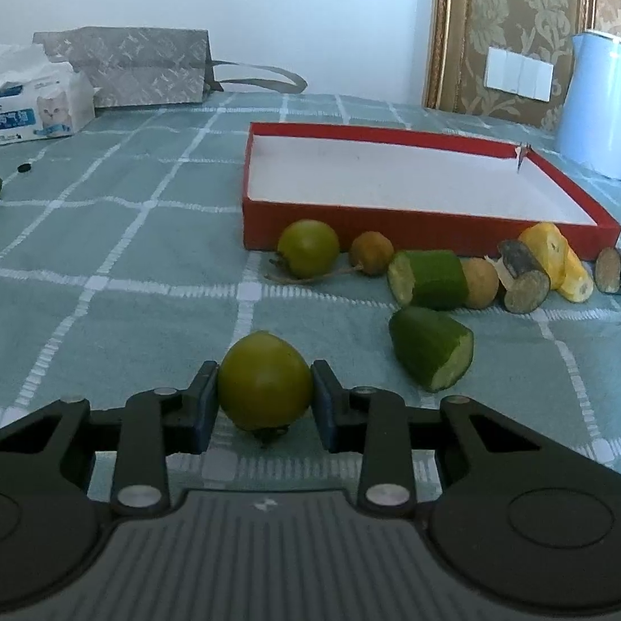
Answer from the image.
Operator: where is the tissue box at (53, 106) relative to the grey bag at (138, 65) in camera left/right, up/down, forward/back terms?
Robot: Left by 7.8 centimeters, down by 10.0 centimeters, back by 10.4 centimeters.
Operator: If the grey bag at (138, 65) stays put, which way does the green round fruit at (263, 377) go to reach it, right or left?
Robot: Left.
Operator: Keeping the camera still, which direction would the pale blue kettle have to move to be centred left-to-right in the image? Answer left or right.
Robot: Left.
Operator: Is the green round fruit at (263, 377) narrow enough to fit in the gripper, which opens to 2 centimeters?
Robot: No.
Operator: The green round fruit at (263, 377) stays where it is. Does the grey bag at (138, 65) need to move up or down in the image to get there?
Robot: Down.
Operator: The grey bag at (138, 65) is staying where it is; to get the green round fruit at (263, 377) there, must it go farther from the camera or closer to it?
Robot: Farther.
